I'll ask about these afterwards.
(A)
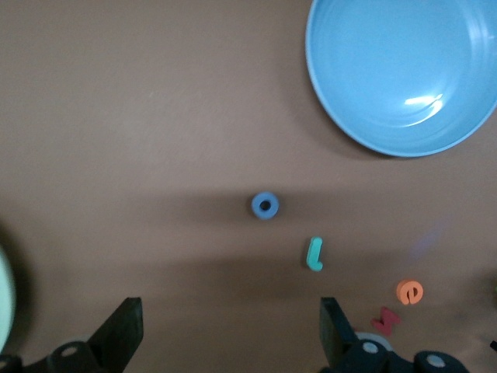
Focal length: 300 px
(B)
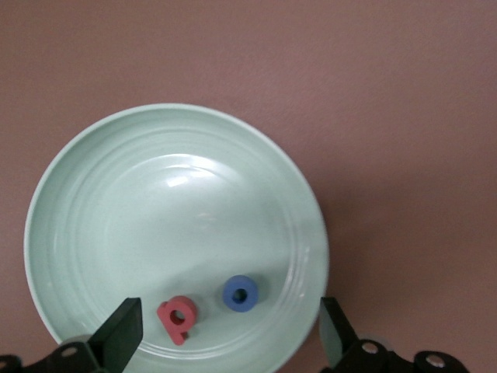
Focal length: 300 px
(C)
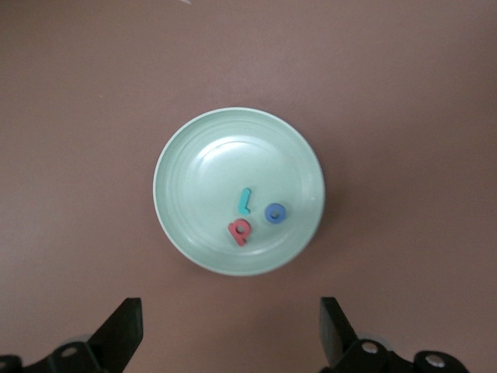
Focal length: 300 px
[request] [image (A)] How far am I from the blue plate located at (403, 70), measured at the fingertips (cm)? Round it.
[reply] About 27 cm from the blue plate located at (403, 70).
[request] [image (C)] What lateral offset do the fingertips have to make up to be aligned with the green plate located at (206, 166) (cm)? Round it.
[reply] 4 cm left to line up with the green plate located at (206, 166).
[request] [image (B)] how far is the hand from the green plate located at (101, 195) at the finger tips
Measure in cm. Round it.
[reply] Something like 12 cm.
